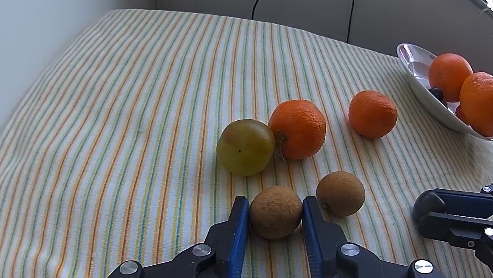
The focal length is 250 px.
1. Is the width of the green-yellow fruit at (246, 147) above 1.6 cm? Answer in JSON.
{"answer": true}
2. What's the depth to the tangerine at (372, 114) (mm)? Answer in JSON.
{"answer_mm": 170}
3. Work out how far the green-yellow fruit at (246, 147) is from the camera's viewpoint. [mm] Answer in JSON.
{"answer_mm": 130}
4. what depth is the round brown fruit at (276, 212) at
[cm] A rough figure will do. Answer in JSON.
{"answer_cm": 11}
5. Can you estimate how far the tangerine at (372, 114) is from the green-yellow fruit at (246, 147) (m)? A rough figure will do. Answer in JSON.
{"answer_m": 0.10}
